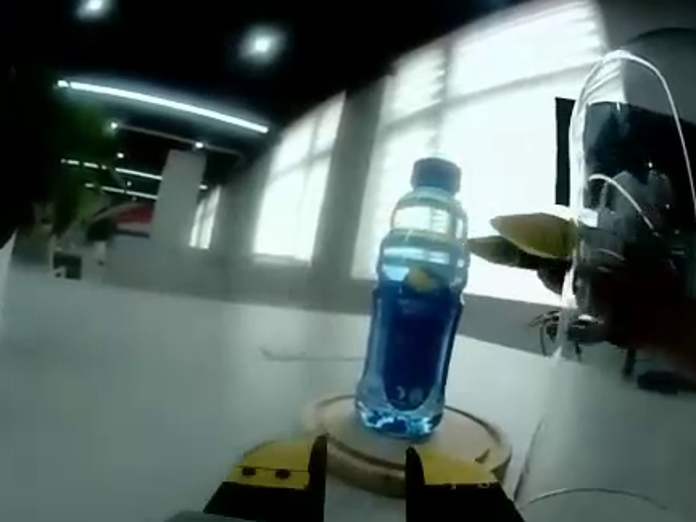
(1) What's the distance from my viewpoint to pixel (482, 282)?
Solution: 1.562 m or so.
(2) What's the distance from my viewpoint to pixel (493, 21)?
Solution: 1.782 m or so.
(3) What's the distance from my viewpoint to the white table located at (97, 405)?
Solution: 0.202 m or so.
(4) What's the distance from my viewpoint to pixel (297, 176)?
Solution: 3.624 m or so.
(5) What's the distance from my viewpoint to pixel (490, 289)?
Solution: 1.518 m or so.
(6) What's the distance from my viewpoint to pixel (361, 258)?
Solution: 2.403 m or so.
